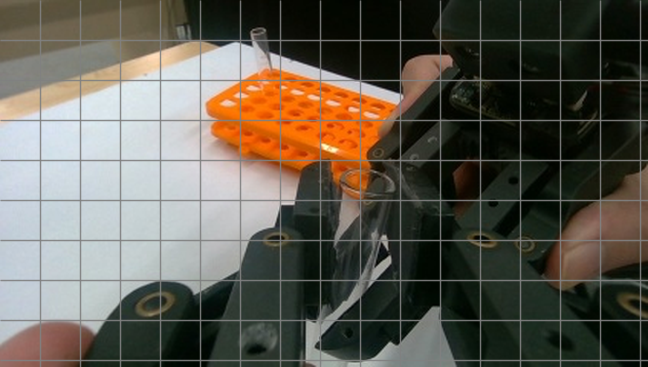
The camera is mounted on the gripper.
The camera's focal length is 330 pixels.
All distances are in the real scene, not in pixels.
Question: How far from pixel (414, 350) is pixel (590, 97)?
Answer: ~18.1 centimetres

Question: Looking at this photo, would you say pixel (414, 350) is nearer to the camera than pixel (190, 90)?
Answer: Yes

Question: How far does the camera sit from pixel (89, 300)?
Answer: ~22.0 centimetres

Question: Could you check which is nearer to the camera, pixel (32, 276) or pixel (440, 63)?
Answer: Pixel (440, 63)

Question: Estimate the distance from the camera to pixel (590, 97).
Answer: ~10.1 centimetres

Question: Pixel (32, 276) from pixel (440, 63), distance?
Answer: ~29.5 centimetres

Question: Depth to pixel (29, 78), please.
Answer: ~155.6 centimetres

